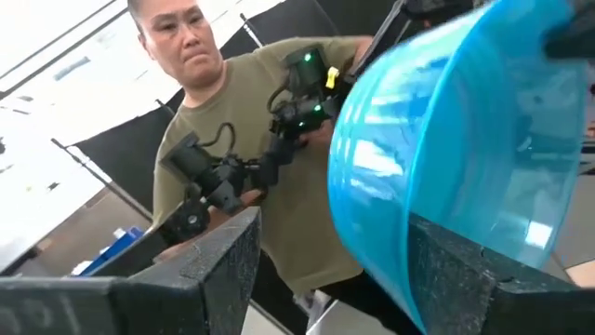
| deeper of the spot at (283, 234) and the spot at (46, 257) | The spot at (46, 257) |
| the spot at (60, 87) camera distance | 3.0 meters |
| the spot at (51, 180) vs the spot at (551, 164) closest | The spot at (551, 164) |
